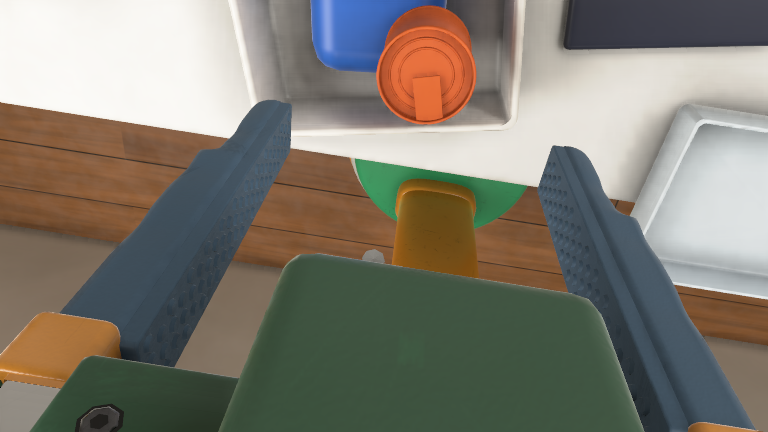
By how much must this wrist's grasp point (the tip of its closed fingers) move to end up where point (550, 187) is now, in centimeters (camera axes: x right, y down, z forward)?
(3.9, 1.3, -1.0)

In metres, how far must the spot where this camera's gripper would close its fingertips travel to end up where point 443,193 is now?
0.851

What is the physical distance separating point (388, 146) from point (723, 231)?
265 millimetres

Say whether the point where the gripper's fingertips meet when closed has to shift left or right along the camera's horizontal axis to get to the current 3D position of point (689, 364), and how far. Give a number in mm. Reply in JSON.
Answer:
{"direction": "right", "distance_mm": 41}

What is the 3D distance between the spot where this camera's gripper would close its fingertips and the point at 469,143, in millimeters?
226

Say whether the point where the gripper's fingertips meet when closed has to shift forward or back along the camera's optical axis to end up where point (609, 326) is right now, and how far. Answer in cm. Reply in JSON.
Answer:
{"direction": "back", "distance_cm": 6.3}

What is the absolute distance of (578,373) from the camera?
0.139ft

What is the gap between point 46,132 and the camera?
1.288 m

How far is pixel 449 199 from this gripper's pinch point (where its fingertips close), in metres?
0.836

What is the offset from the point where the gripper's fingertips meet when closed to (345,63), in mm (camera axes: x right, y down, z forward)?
(-34, -69, 147)

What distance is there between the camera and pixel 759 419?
1226mm

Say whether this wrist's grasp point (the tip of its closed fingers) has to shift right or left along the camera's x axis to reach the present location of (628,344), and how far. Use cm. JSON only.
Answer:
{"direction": "right", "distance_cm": 3.4}

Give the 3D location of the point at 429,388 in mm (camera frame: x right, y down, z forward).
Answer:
(3, 13, 39)

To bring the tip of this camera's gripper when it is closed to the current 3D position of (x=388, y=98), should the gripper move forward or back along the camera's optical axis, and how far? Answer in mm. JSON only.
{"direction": "forward", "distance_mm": 106}

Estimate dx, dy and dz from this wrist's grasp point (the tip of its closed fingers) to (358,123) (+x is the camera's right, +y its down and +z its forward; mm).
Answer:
(-27, -36, 161)

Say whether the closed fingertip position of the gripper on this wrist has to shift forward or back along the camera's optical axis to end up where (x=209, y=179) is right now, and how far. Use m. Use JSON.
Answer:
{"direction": "back", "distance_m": 0.049}

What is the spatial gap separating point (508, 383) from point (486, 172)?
0.365 metres

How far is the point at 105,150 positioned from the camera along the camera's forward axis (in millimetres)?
1301

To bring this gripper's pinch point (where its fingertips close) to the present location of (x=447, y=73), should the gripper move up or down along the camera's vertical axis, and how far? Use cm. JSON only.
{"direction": "up", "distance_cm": 5.0}

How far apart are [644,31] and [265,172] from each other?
0.938ft
